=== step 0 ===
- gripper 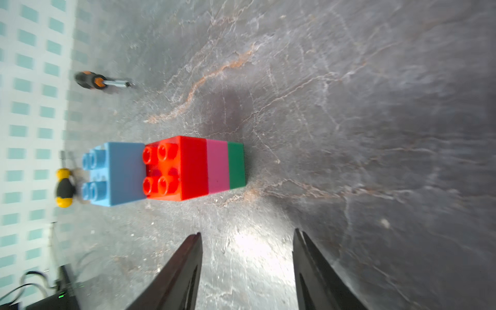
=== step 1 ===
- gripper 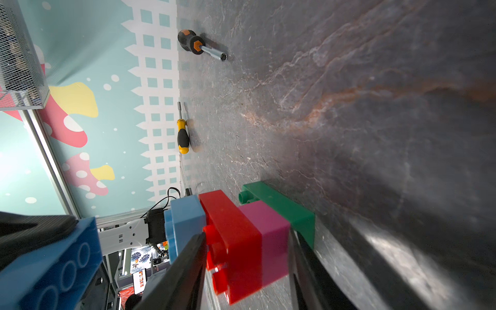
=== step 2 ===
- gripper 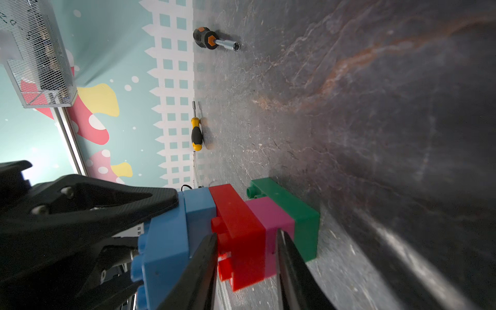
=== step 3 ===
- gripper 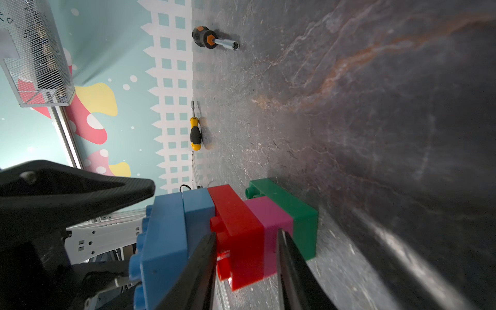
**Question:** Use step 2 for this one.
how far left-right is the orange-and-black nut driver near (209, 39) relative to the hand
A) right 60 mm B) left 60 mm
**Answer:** B

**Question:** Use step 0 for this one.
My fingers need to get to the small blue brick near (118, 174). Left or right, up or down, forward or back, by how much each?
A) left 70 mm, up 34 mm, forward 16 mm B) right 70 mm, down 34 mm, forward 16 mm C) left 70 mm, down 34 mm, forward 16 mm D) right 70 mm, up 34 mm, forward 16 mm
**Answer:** A

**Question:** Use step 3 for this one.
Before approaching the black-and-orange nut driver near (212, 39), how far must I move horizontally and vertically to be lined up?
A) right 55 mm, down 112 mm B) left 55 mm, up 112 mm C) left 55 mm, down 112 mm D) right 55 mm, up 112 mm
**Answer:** B

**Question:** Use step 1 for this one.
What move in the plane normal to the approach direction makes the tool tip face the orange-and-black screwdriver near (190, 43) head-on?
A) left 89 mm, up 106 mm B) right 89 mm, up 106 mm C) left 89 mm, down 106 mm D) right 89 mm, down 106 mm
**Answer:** A

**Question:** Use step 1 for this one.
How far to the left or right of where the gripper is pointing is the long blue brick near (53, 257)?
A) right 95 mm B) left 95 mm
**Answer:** B

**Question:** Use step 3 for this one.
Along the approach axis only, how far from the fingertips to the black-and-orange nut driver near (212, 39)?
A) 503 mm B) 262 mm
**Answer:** B

